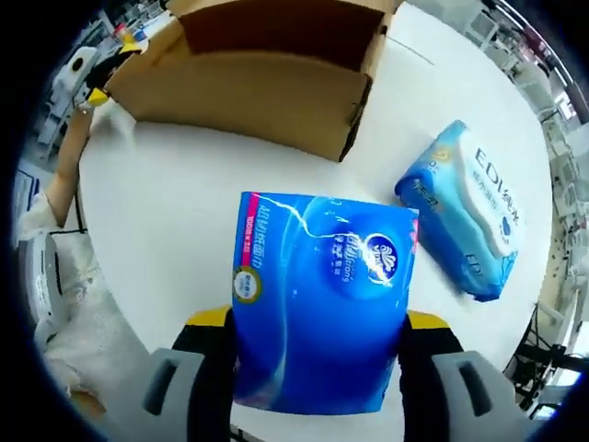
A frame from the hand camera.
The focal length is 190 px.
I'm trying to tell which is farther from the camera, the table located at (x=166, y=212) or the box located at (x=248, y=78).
the table
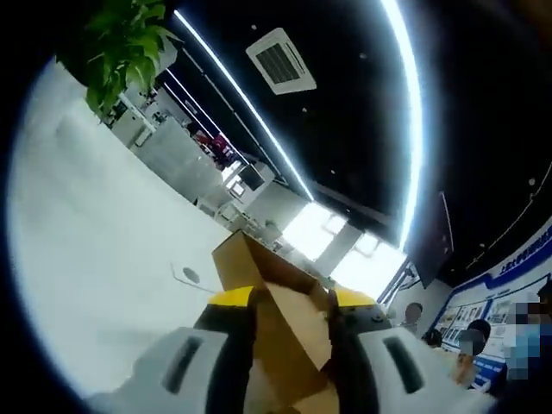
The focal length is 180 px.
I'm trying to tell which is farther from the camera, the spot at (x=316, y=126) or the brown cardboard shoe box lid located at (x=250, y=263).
the spot at (x=316, y=126)
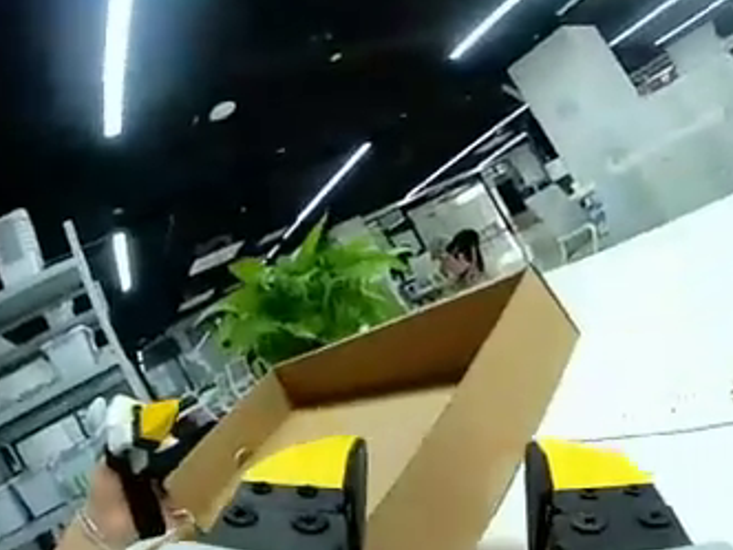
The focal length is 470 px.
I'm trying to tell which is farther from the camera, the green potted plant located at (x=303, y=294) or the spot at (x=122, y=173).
the spot at (x=122, y=173)
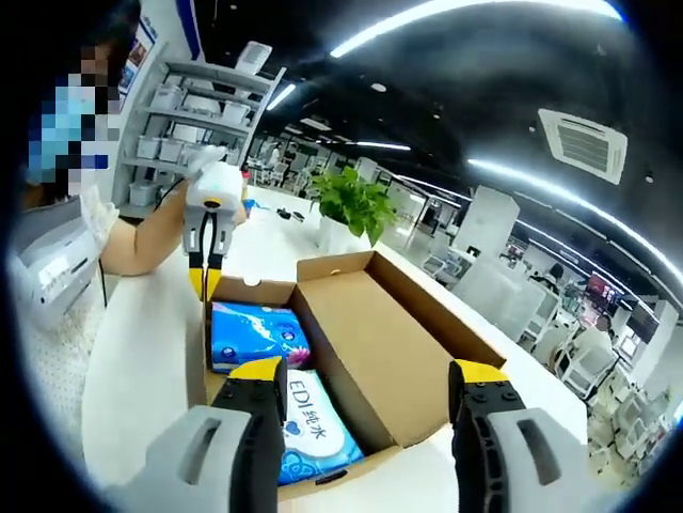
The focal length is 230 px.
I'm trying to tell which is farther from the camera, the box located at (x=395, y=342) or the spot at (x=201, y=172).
the box located at (x=395, y=342)
